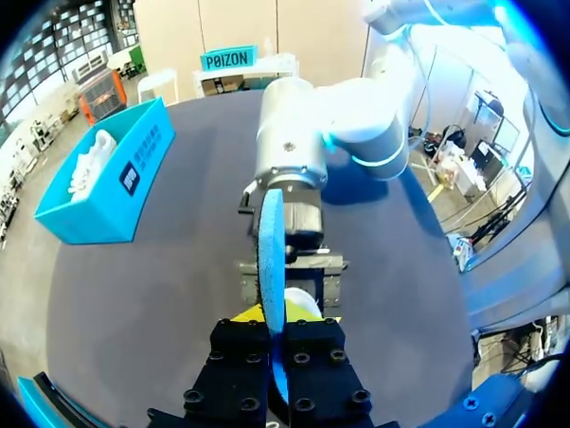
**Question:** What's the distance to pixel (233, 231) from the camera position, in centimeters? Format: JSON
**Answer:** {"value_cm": 32.8}

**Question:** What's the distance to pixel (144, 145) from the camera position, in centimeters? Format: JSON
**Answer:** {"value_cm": 35.3}

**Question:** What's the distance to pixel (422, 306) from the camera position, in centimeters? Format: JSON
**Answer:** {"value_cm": 25.0}

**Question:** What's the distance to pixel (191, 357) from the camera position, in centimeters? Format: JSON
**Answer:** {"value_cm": 20.6}

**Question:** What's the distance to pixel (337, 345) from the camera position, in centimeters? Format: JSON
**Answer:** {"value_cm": 7.0}

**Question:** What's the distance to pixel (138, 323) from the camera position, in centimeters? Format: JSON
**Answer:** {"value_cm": 22.2}

